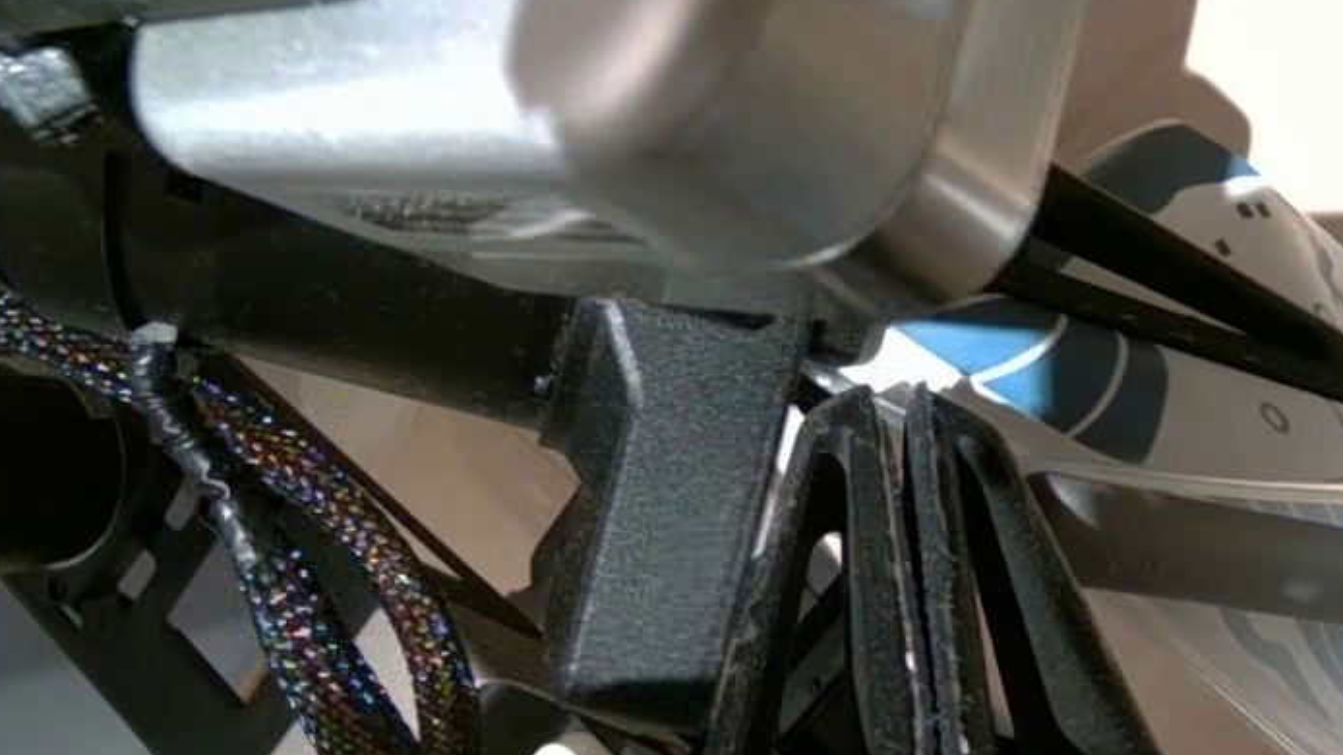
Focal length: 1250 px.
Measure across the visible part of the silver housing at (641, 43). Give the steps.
Actual size ≈ 5.0 cm
Edge pixels: (136, 43), (1073, 43)
Size in the image = 1073 − 136 = 937 px
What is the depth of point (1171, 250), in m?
0.161
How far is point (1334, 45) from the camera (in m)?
0.223
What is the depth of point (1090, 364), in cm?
14.9
